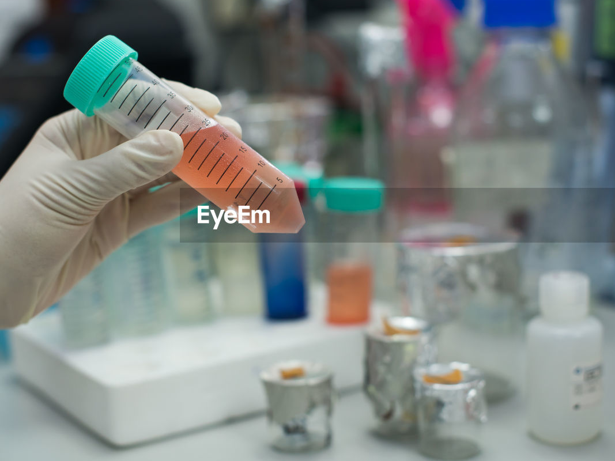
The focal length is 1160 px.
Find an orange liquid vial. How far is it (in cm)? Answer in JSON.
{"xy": [197, 131], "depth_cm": 52.8}
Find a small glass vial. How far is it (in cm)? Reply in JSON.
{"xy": [351, 245], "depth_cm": 72.6}
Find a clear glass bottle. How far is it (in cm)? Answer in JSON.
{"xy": [522, 135], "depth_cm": 76.3}
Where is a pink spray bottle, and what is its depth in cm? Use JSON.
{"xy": [423, 108], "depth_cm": 83.9}
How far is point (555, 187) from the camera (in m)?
0.77
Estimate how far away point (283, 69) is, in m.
0.93
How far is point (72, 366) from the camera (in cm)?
63.7
